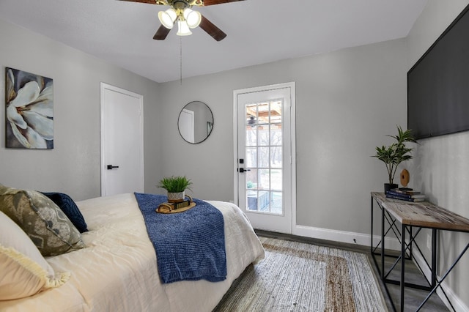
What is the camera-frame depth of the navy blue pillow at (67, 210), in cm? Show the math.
Edges: (49, 192), (87, 231)
True span across the view ~ 33.9 cm
Span in pixels = sqrt((87 - 49)**2 + (231 - 192)**2) = 54 px
Focal length ~ 220 px
Distance = focal length * true span / span in pixels = 220 * 33.9 / 54 = 138.1 cm
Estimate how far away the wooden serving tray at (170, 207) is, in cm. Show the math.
Edges: (156, 209), (193, 207)
True span across the view ~ 29.6 cm
Span in pixels = sqrt((193 - 156)**2 + (209 - 207)**2) = 37 px
Distance = focal length * true span / span in pixels = 220 * 29.6 / 37 = 176.0 cm
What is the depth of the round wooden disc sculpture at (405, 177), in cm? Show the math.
Edges: (404, 168), (404, 187)
True span across the view ~ 18.0 cm
Span in pixels = 187 - 168 = 19 px
Distance = focal length * true span / span in pixels = 220 * 18.0 / 19 = 208.4 cm
